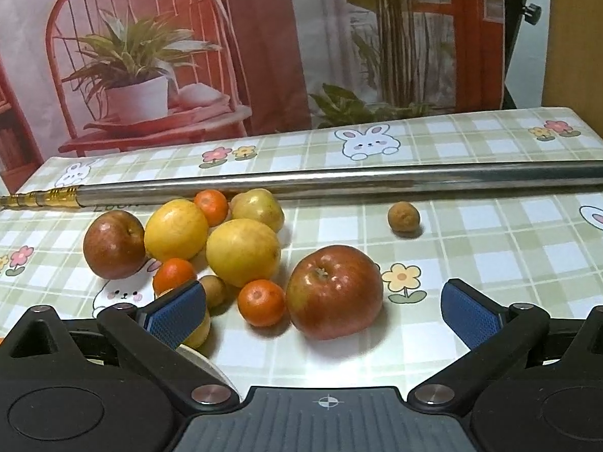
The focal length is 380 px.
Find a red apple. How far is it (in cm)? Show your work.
Location: (334, 296)
Endpoints: (286, 303), (381, 280)
Apparent size = √((381 − 286)² + (303 − 280)²) = 98 px
Real size ≈ 6.4 cm
Distance from the camera = focal length × real size ÷ apparent size = 380 × 6.4 ÷ 98 = 24.8 cm
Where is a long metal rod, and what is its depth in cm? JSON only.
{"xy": [418, 179], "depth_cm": 36.1}
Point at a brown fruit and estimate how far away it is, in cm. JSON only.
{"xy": [113, 241], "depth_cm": 30.2}
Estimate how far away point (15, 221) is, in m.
0.438
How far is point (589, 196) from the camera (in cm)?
33.1
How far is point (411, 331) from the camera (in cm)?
25.6
